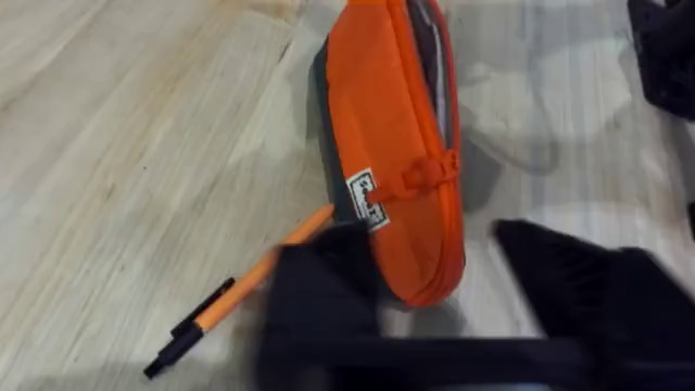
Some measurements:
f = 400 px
Question: How far back from the lens is the point at (x=30, y=181) (cm)? Tell me briefly.
Answer: 23.3 centimeters or so.

Question: How far is the point at (x=518, y=36) from me, looking through this camera (cm)? Answer in a sentence.
Answer: The depth is 43.5 centimeters.

Question: Say the depth of the point at (x=64, y=347). In cm, please. Answer in a sentence.
Answer: I'd estimate 20.3 centimeters.

Question: How far away from the viewer does the point at (x=98, y=201) sit (cm)? Tell me briefly.
Answer: About 23.9 centimeters from the camera.

Question: Checking: how far is the point at (x=566, y=164) from my camera right now (cm)? Answer in a sentence.
Answer: That's 36.4 centimeters.

Question: What's the distance to the point at (x=479, y=96) from the camera position (cm)? Answer in a sentence.
Answer: The point at (x=479, y=96) sits about 37.3 centimeters away.

Question: From this vantage point, how far off is the point at (x=502, y=158) (cm)? Answer in a sentence.
Answer: Its depth is about 34.6 centimeters.

Question: Not the pixel distance, the real one: how far is the point at (x=518, y=36) from the point at (x=30, y=181) (cm)? Tell me briefly.
Answer: Roughly 45.9 centimeters in a straight line.

